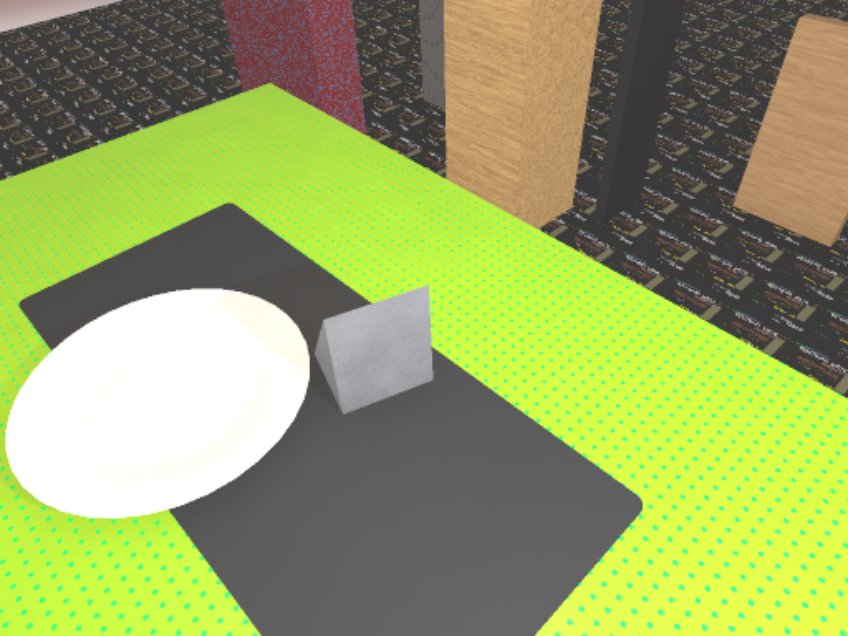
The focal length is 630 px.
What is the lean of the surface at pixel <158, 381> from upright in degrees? 90 deg
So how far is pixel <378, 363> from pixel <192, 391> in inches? 6.9 inches
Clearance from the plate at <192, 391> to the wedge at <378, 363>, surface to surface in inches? 0.3 inches
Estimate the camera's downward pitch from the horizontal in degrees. 44 deg
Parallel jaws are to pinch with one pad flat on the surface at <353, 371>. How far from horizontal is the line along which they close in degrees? 0 deg
